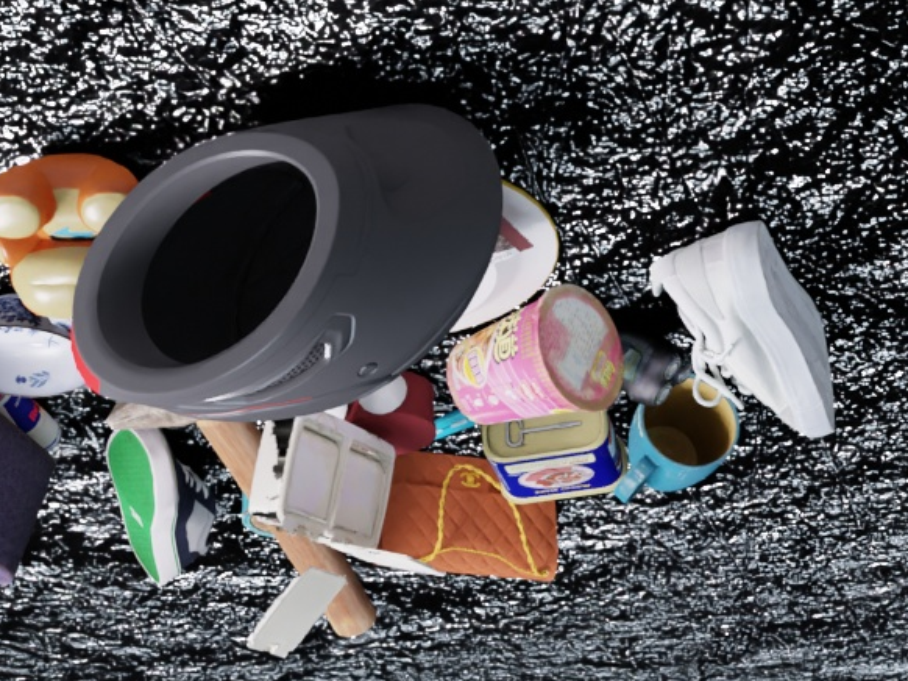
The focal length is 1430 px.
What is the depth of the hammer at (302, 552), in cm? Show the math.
Edges: (224, 421), (363, 632)
Actual size across the line of sight ~ 21.2 cm
Apparent size = sqrt((363 - 224)**2 + (632 - 421)**2) = 253 px
Distance from the camera = focal length * actual size / apparent size = 1430 * 21.2 / 253 = 119.8 cm
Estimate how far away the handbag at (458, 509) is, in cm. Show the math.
Edges: (383, 518), (557, 538)
Actual size across the line of sight ~ 16.2 cm
Apparent size = sqrt((557 - 383)**2 + (538 - 518)**2) = 175 px
Distance from the camera = focal length * actual size / apparent size = 1430 * 16.2 / 175 = 132.4 cm
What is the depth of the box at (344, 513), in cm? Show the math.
Edges: (283, 421), (283, 657)
Actual size across the line of sight ~ 18.1 cm
Apparent size = 657 - 421 = 236 px
Distance from the camera = focal length * actual size / apparent size = 1430 * 18.1 / 236 = 109.7 cm
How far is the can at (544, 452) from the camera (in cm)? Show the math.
Edges: (491, 466), (622, 448)
Actual size across the line of sight ~ 11.7 cm
Apparent size = sqrt((622 - 491)**2 + (466 - 448)**2) = 132 px
Distance from the camera = focal length * actual size / apparent size = 1430 * 11.7 / 132 = 126.8 cm
